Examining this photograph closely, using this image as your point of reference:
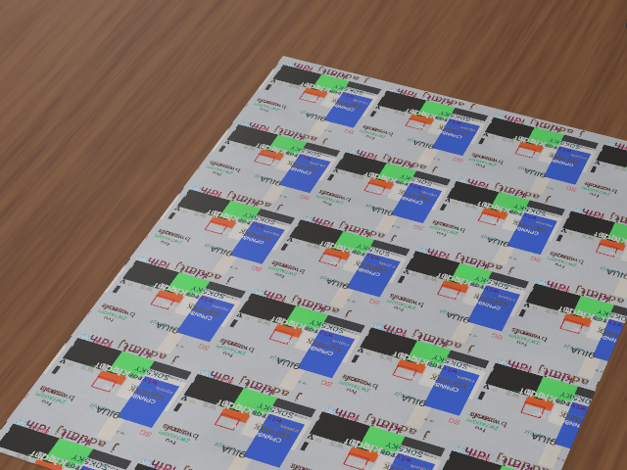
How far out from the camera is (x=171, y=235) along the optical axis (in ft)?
2.850

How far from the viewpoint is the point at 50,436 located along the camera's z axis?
771mm

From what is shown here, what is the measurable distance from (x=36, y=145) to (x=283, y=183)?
0.390ft

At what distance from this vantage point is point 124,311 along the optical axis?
32.63 inches

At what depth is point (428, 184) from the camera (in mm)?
901

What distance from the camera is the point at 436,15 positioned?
1012 millimetres

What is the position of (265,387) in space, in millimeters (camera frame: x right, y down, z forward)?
(-20, 62, 795)

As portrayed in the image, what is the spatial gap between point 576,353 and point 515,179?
0.390 ft

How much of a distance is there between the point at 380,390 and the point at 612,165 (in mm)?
190

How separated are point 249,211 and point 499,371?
14.7cm

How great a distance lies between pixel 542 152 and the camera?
36.29 inches

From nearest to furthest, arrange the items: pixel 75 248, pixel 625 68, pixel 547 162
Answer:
pixel 75 248
pixel 547 162
pixel 625 68

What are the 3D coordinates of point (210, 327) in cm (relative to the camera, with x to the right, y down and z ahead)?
(-4.3, 3.9, 82.2)

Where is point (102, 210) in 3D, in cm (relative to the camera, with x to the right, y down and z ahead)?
(-9.5, -1.1, 88.2)

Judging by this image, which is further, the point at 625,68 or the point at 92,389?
the point at 625,68

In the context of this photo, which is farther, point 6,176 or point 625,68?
point 625,68

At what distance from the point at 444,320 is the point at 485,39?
217 millimetres

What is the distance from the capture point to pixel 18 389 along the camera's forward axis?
2.597 ft

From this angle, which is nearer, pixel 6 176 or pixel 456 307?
pixel 456 307

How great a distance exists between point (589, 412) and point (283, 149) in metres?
0.213

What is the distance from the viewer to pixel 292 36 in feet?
3.260

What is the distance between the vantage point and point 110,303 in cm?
83.3

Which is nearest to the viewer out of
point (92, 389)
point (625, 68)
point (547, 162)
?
point (92, 389)
